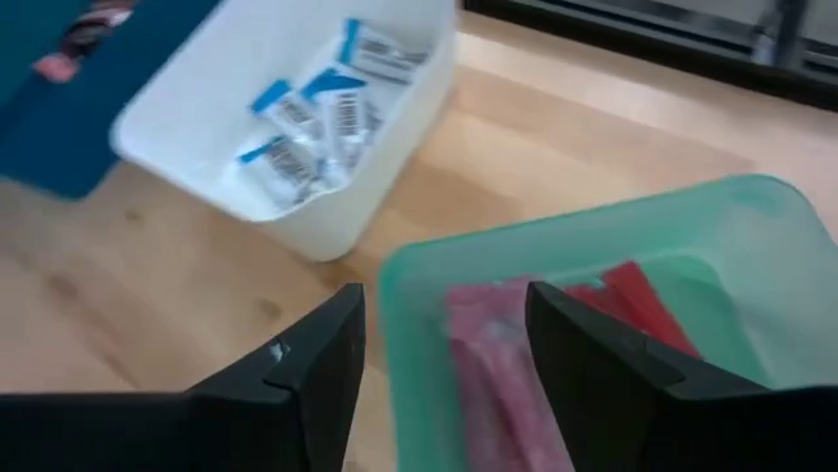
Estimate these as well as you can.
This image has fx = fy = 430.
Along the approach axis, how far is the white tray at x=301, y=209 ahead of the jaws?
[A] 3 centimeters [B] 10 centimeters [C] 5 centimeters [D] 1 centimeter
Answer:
[B]
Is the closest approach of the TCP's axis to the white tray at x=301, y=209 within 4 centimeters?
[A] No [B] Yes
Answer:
[A]
